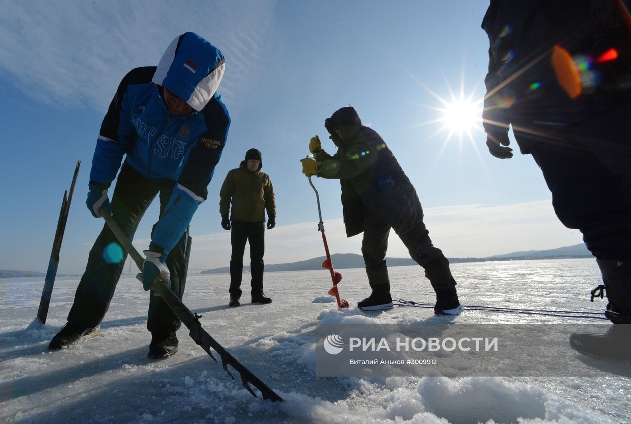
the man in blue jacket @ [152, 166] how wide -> I'd estimate 2.1 ft.
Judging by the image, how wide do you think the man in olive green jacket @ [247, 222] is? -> About 1.9 ft.
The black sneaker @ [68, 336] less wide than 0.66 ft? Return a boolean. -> true
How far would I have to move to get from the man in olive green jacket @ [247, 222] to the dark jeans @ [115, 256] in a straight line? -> roughly 6.1 ft
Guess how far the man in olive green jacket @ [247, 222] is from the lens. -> 12.3 ft from the camera.
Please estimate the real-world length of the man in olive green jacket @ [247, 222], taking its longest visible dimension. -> It's about 5.5 ft long.
